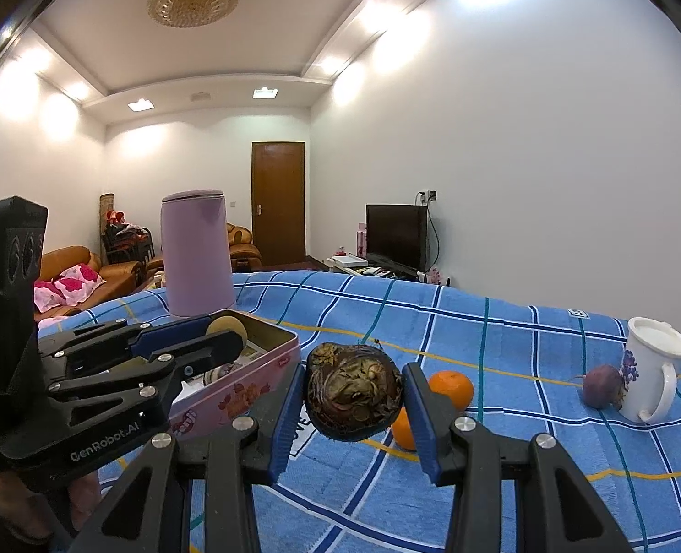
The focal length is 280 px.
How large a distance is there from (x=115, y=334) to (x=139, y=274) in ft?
11.709

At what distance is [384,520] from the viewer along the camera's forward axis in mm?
125

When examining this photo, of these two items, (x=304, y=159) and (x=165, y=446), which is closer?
(x=165, y=446)

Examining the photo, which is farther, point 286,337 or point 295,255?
point 295,255

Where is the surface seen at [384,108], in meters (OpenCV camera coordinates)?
(0.375, -1.530, 2.209)

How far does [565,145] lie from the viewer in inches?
33.92

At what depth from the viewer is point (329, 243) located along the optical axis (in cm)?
374.0

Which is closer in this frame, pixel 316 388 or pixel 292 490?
pixel 316 388

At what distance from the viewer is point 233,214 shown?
4117 millimetres

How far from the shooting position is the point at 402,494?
0.146 metres

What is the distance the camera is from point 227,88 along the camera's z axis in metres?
3.098

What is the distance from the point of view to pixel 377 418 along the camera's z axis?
0.097 meters

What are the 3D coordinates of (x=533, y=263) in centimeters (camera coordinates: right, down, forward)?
(93.5, -8.1, 113.6)

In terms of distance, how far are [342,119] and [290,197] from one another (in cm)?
173.2

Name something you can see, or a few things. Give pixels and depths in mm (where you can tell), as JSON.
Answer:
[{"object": "purple root vegetable", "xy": [602, 387]}, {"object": "dark scaly fruit", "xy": [354, 394], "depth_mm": 98}, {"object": "white flowered mug", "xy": [651, 369]}, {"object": "pink tin", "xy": [238, 389], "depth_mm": 226}]

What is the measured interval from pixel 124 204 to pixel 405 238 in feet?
13.695

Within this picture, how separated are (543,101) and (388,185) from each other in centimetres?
152.3

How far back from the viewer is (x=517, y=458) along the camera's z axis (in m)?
0.057
